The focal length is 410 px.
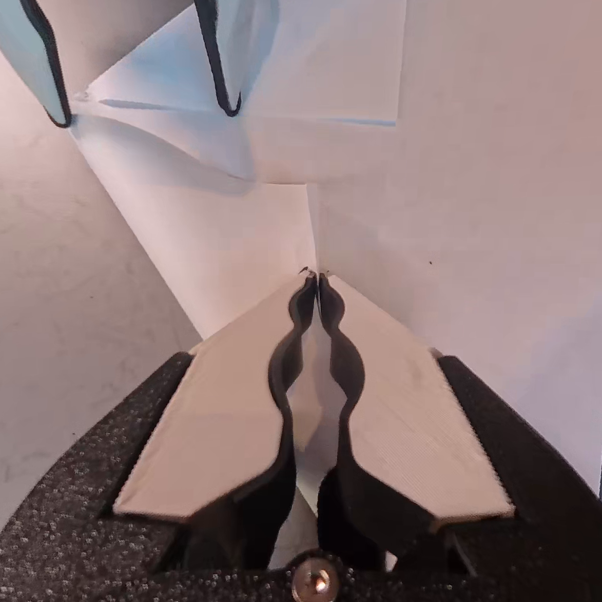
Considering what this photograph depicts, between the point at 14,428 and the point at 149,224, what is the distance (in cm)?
8.9

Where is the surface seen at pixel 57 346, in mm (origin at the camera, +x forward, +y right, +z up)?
(158, -90, -17)

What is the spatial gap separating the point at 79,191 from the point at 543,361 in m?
0.186

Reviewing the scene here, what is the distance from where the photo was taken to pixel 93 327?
0.158m

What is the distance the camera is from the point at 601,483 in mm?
139

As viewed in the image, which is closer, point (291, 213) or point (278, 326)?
point (278, 326)

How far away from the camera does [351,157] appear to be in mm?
162

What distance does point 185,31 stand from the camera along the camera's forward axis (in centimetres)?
17.3

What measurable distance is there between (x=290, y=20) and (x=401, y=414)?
16.4 centimetres

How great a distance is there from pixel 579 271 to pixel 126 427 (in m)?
0.159

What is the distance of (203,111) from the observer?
16.8 cm

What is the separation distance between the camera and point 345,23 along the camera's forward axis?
0.170 meters

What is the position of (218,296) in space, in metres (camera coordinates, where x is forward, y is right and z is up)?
(0.157, -0.030, 0.001)

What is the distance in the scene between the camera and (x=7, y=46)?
0.427 ft

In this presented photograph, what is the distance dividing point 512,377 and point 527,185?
7.4 centimetres

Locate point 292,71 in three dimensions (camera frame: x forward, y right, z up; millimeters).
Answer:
(169, -3, 90)

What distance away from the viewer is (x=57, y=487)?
0.068 m

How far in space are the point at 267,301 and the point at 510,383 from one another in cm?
9.5

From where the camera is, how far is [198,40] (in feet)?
0.566
